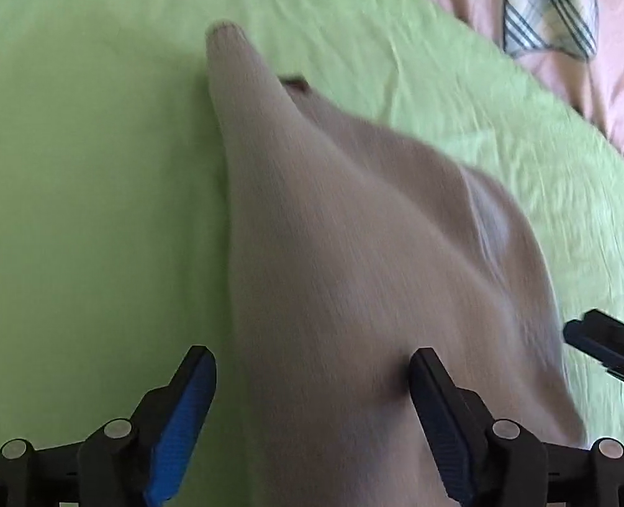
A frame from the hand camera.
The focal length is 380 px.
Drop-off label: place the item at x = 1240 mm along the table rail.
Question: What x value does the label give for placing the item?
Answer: 1240 mm

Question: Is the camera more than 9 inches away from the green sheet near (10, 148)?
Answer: nope

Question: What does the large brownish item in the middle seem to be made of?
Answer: It seems to be made of soft fabric.

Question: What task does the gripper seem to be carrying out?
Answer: It seems to be handling or arranging a piece of cloth, perhaps to fold it.

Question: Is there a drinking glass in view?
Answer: No, there isn't one.

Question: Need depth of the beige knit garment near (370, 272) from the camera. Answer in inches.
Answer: 5.4 inches

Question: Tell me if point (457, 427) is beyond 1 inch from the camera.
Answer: yep

